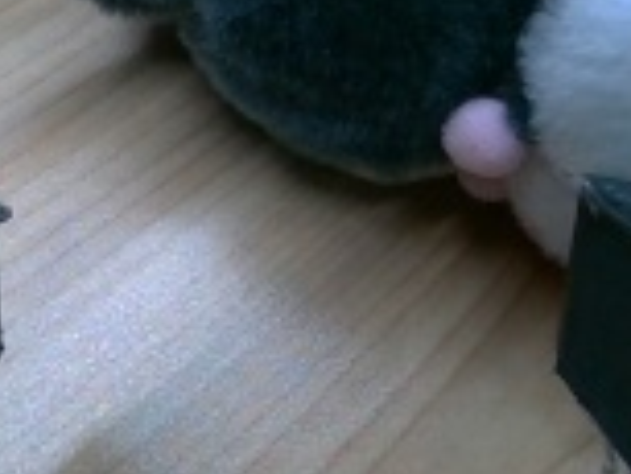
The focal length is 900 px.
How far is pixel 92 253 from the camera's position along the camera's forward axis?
0.442 ft

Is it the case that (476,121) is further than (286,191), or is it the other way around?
(286,191)

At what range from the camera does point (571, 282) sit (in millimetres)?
95

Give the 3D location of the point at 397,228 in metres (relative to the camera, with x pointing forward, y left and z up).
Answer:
(0.141, -0.012, 0.001)

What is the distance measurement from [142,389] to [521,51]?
6.8cm

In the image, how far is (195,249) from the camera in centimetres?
13.6

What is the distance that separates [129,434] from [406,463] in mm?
37

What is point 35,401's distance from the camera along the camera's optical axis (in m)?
0.123

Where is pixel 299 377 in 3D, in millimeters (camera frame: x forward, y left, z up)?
(128, 3, -20)

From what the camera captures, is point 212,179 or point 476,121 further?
point 212,179

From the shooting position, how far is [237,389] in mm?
126

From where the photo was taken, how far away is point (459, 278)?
13.8cm

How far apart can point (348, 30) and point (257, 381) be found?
0.050 meters

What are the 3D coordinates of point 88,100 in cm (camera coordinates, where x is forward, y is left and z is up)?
(14.9, 3.9, 2.3)

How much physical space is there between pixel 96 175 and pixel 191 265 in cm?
2.3

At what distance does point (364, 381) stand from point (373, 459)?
11mm

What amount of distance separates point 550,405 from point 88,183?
76 mm

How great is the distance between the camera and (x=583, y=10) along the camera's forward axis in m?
0.107

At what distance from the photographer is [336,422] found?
12.5cm

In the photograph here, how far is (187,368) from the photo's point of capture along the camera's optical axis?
0.127 metres
